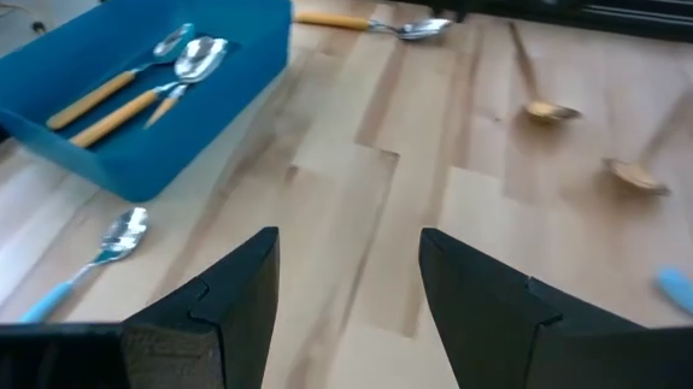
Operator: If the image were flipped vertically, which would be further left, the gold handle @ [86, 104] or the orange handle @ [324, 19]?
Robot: The gold handle.
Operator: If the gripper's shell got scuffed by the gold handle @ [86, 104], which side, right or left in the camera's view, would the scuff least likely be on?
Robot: Right.
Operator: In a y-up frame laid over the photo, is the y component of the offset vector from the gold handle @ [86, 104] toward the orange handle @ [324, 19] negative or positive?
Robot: Positive.
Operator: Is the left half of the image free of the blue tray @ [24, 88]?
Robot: No.
